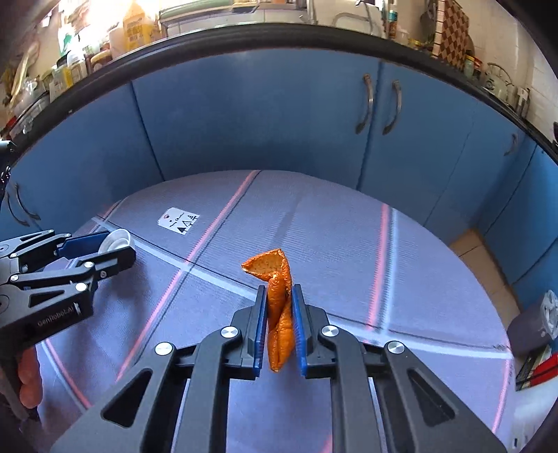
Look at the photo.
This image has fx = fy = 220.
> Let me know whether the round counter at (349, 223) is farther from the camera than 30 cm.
No
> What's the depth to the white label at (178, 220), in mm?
Its depth is about 195 mm.
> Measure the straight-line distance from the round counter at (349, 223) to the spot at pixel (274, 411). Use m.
Approximately 0.160 m.
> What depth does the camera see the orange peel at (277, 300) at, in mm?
Estimated at 114 mm.
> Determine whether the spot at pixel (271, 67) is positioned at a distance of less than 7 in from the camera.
No
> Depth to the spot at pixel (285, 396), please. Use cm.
10.3 cm from the camera.
